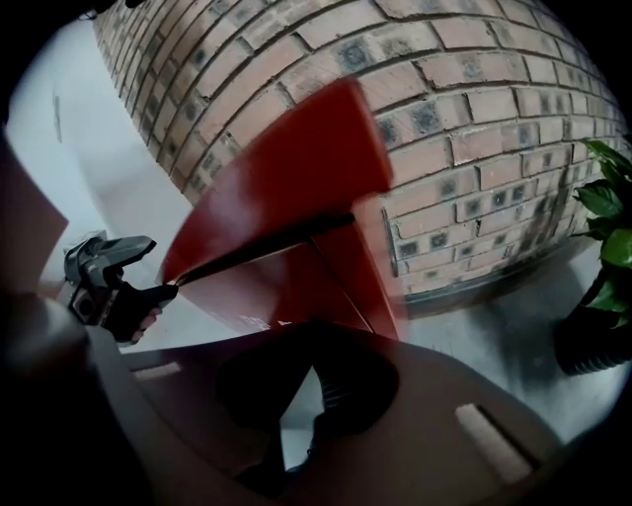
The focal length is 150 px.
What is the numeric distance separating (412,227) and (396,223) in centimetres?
3.7

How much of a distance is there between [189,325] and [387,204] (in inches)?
26.10

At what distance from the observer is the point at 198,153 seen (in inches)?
9.33

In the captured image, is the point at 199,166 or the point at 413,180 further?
the point at 199,166

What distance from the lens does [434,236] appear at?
27.9cm

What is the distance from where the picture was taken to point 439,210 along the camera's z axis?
0.239 m

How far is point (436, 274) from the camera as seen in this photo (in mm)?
352

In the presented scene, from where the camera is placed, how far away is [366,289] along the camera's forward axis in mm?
80

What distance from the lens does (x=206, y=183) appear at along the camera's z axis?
11.26 inches

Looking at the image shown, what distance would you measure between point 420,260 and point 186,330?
734 mm

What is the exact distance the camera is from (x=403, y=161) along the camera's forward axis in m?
0.202

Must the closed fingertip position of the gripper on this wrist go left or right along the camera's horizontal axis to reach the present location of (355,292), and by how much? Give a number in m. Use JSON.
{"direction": "right", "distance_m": 0.030}

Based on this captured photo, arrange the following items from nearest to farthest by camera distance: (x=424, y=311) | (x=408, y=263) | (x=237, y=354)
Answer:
(x=237, y=354)
(x=408, y=263)
(x=424, y=311)

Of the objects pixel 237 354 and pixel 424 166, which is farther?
pixel 424 166

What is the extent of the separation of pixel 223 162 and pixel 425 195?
395mm

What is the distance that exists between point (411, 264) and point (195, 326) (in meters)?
0.694

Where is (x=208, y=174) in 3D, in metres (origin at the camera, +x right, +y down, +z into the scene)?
(-0.238, -0.166, 0.270)

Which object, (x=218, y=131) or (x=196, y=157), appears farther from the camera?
(x=196, y=157)

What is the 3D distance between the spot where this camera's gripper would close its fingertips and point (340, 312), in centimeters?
2.7

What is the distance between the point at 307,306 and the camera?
10.0 cm

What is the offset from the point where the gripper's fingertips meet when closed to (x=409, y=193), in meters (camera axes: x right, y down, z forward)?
(0.176, -0.154, 0.128)

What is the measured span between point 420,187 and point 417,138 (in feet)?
0.275

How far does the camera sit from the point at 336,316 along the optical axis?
0.101 m

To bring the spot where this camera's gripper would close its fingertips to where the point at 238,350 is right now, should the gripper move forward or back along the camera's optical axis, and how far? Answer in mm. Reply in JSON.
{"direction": "back", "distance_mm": 47}

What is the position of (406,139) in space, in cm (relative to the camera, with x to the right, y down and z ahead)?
(13.9, -16.8, 17.8)

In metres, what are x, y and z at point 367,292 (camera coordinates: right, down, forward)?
(0.030, 0.025, 0.081)

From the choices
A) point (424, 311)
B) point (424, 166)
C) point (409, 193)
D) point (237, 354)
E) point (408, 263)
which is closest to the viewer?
point (237, 354)
